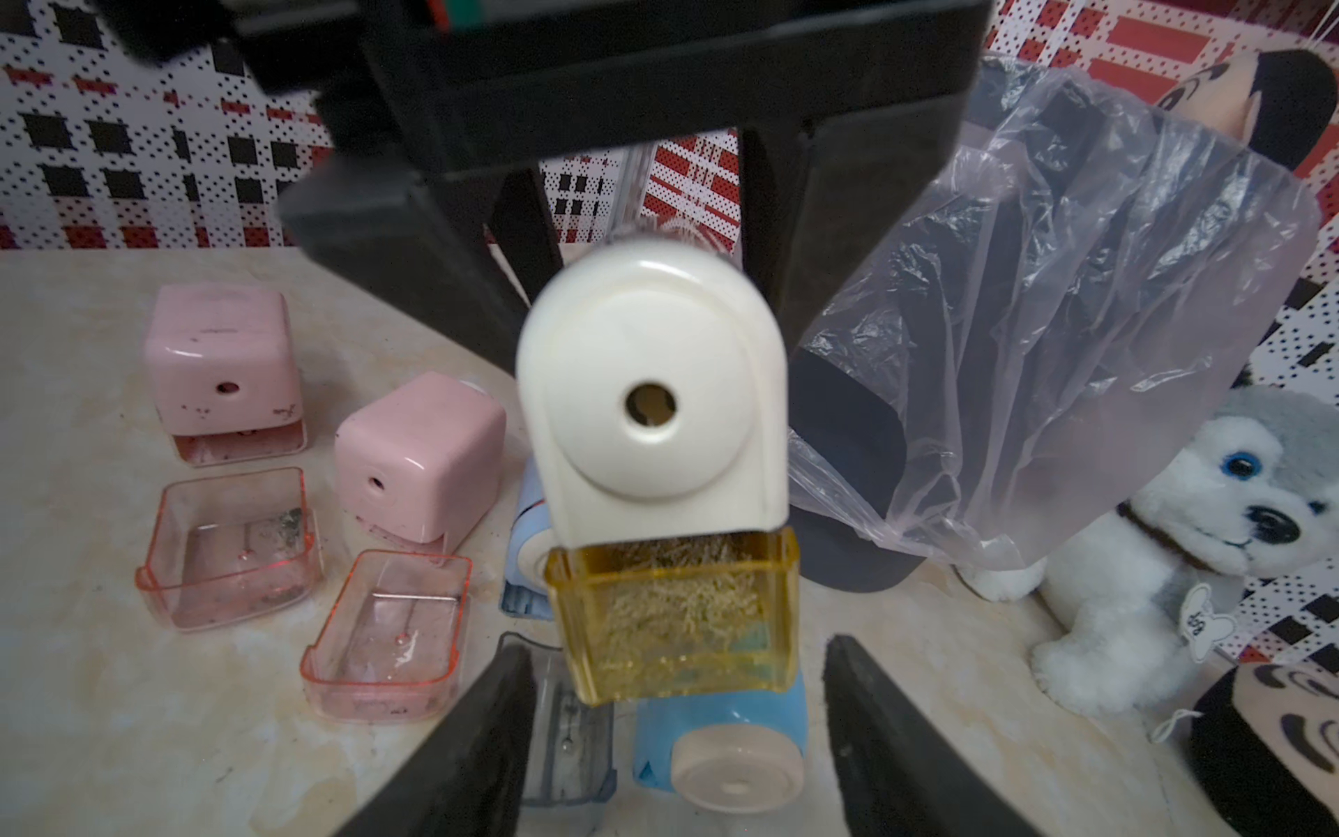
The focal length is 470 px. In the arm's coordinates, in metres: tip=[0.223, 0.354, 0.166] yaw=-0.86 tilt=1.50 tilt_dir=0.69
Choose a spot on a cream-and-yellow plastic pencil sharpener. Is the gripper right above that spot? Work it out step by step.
Cream-and-yellow plastic pencil sharpener: pixel (651, 406)
Where the gripper would land: (677, 679)
Gap right in the image ~ -0.019 m
Gap up in the image ~ 0.013 m
Image right, in the arm's axes = (cos(yaw), sin(yaw)) = (cos(-0.86), sin(-0.86)) = (0.652, -0.758)
Image up, in the arm's axes = (-sin(yaw), cos(yaw)) = (0.758, 0.652)
Move = gap right * image right + gap up * image up = -0.019 * (0.652, -0.758) + 0.013 * (0.758, 0.652) = (-0.003, 0.023) m
Goal = tip + move = (0.223, 0.354) + (-0.003, 0.023) = (0.220, 0.377) m
Distance to move = sqrt((-0.003)**2 + 0.023**2) = 0.023 m
Lined up (within 0.02 m)? 0.023 >= 0.02, so no
